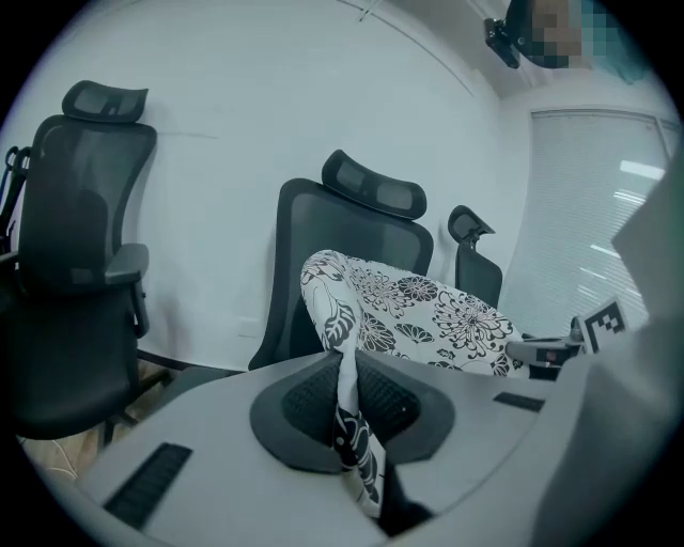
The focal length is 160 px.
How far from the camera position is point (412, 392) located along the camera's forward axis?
2.18 inches

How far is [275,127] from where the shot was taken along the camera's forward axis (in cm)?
24.4

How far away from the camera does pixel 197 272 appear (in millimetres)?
258

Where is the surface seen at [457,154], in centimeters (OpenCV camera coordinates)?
(33.6, -35.0, 35.5)

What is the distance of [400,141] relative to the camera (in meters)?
0.295

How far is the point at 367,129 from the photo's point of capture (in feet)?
0.885

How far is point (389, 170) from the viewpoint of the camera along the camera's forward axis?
0.309m

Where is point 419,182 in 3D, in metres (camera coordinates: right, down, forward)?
(0.182, -0.219, 0.339)

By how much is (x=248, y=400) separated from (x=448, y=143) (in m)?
0.606

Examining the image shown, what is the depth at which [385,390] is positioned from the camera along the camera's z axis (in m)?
0.069

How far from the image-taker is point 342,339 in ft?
0.332

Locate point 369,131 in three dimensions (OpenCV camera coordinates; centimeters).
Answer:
(5.3, -29.5, 27.3)

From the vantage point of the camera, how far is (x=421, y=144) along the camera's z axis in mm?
313
